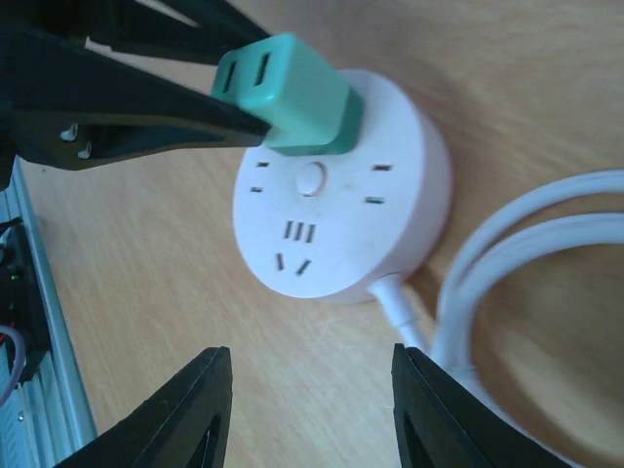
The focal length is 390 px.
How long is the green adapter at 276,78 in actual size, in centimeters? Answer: The length of the green adapter at 276,78 is about 6 cm.
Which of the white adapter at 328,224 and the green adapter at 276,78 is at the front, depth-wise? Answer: Depth-wise, of the white adapter at 328,224 and the green adapter at 276,78, the nearer is the green adapter.
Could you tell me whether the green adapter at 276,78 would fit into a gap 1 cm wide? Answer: No.
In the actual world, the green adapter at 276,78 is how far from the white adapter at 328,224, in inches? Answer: Measured point to point, the green adapter at 276,78 and the white adapter at 328,224 are 2 in apart.
